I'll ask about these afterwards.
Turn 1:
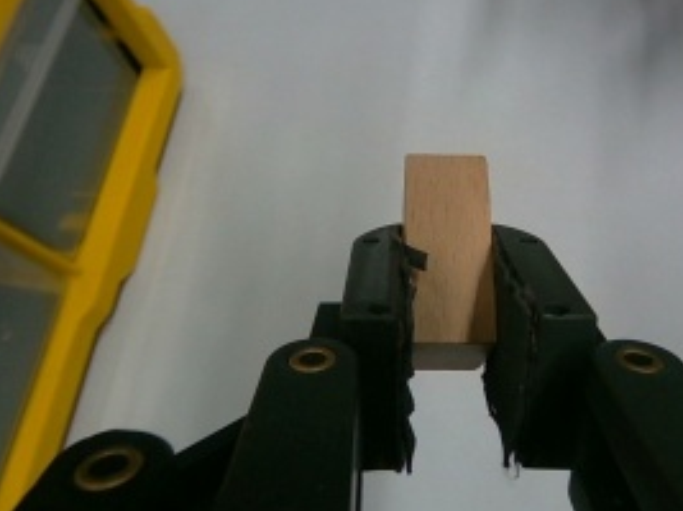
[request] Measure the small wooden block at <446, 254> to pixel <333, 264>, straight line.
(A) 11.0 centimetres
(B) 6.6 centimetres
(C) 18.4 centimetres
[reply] (C)
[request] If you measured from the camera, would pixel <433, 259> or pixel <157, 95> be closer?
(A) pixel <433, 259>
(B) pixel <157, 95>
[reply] (A)
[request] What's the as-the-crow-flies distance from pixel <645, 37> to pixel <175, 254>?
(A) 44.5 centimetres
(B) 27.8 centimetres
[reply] (B)
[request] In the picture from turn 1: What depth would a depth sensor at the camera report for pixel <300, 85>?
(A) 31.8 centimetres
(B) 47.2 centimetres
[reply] (A)
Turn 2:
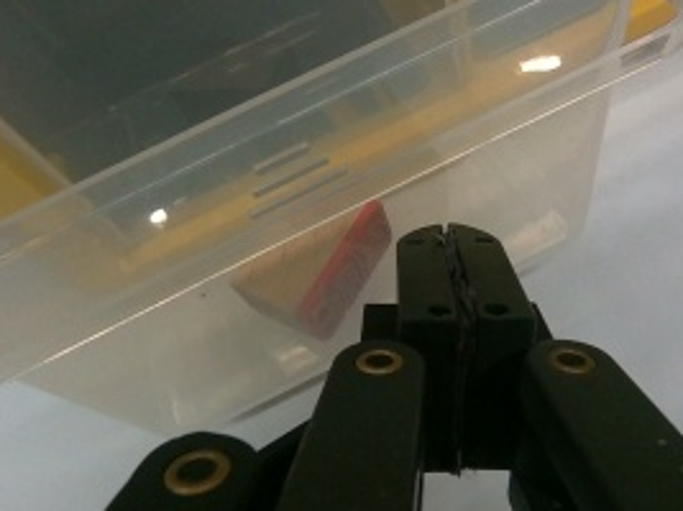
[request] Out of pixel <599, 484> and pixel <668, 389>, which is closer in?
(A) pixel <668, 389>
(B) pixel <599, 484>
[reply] (B)
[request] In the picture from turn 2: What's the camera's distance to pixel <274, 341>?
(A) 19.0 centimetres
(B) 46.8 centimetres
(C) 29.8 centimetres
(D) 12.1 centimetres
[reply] (D)
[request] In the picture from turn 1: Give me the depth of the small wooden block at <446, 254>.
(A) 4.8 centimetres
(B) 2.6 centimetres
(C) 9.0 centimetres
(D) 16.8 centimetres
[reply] (C)
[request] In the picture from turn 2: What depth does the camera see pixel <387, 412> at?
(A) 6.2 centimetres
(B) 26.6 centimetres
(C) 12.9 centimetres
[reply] (A)
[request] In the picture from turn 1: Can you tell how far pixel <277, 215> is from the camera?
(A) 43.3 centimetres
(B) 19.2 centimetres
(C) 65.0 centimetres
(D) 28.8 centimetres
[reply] (D)
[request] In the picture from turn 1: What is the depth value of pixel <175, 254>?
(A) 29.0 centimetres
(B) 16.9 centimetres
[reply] (A)
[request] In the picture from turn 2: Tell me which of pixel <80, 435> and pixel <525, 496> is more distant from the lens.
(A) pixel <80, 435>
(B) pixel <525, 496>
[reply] (A)
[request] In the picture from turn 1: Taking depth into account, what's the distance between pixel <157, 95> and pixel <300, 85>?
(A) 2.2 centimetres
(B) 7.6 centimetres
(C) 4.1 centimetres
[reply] (B)
